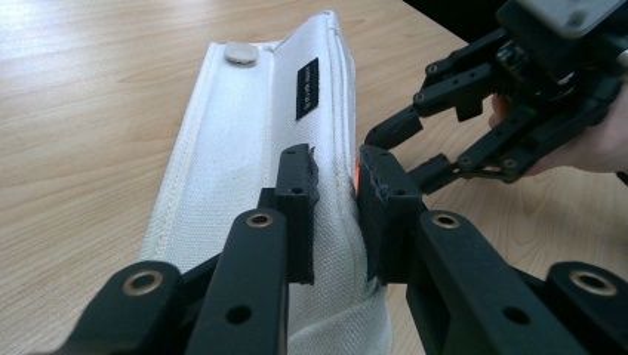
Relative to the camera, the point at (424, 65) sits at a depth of 40 centimeters.
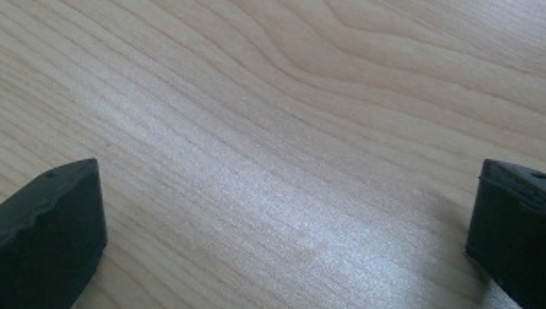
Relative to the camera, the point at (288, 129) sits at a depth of 11 centimeters.
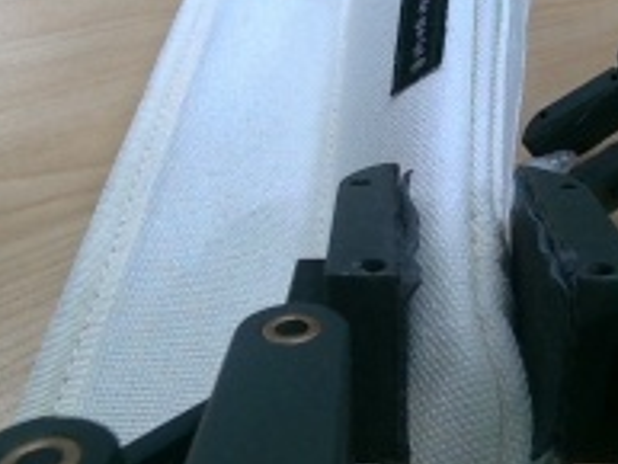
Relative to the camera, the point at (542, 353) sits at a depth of 9 centimeters.
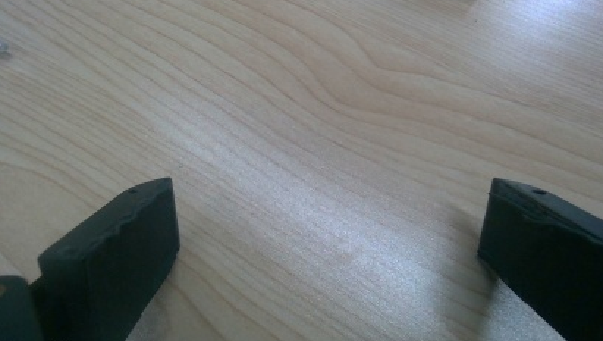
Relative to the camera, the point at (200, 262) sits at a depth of 10 centimeters.
